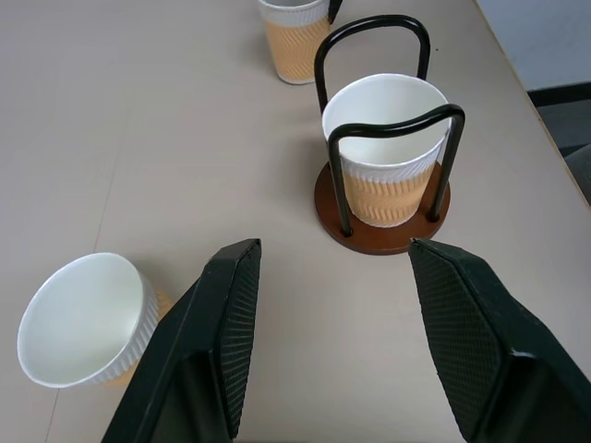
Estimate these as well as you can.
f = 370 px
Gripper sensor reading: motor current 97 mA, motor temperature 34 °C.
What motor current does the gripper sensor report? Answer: 97 mA
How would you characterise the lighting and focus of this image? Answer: The lighting is soft and fairly even, and the scene is reasonably clear.
What's the depth to pixel (127, 269)? Answer: Around 22 cm
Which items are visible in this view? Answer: Cups, a holder, a table and gripper fingers.
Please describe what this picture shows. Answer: A black two-fingered gripper is positioned above a pale tabletop on which there are three white and tan ribbed cups, one of them standing in a holder with a round brown base and black looped bars.
